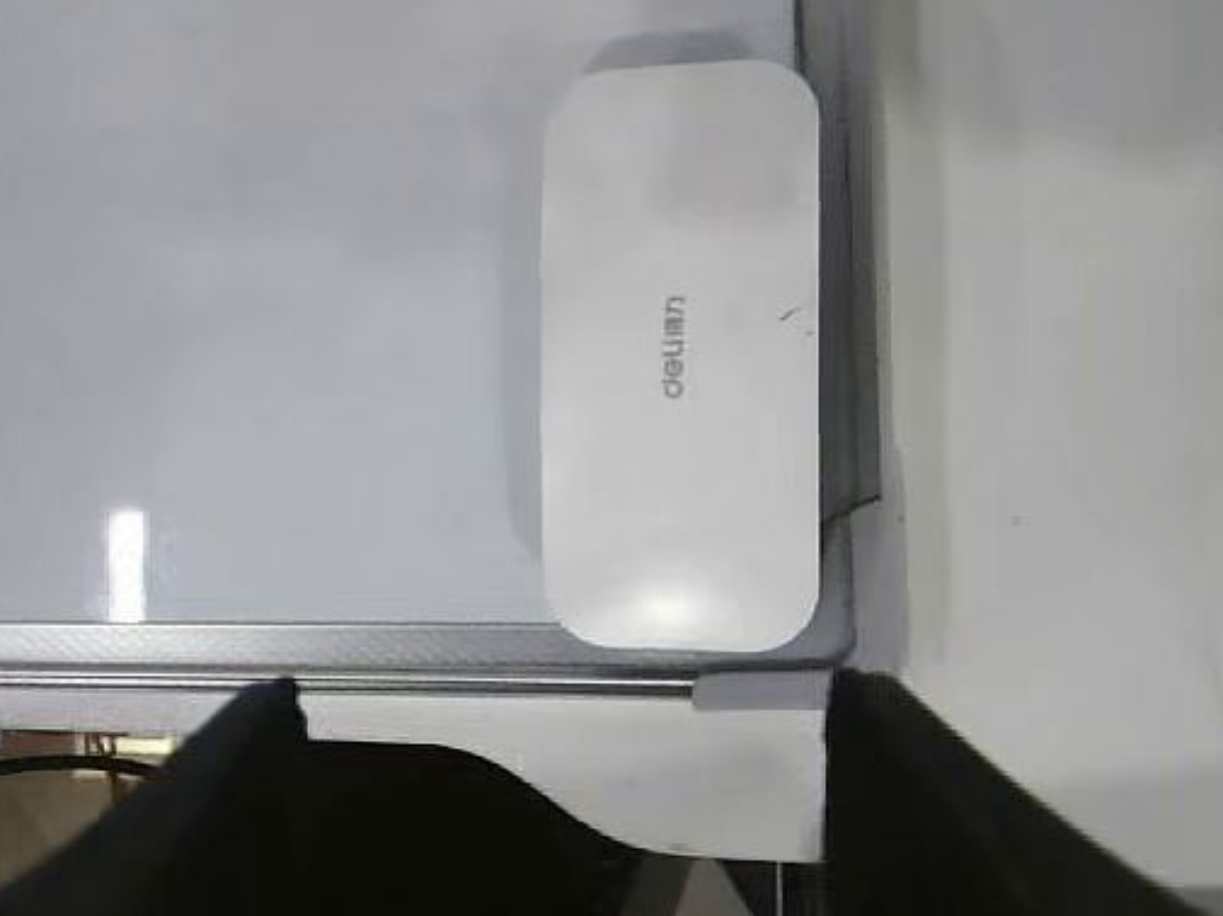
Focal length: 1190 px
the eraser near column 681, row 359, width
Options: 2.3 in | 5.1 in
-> 2.3 in
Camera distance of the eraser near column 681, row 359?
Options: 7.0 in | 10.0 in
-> 10.0 in
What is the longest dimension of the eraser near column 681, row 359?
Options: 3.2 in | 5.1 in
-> 5.1 in
